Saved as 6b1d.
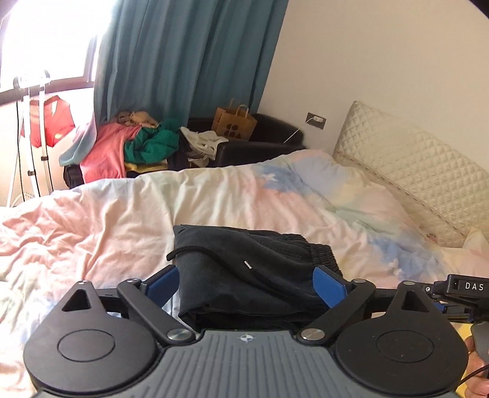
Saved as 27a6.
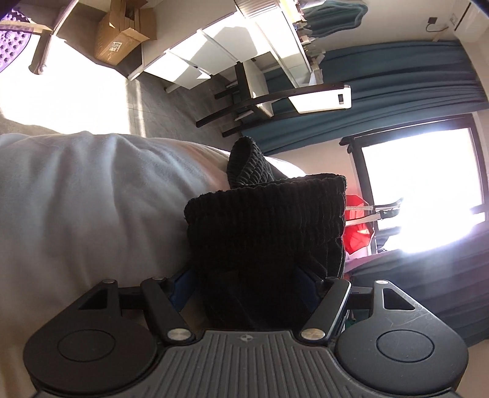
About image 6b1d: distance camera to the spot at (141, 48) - 1.119 meters
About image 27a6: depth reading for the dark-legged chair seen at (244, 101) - 1.218 meters
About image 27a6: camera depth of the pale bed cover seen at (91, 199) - 0.117 meters
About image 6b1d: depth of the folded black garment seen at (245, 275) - 0.390 meters
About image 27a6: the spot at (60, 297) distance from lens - 0.080 meters
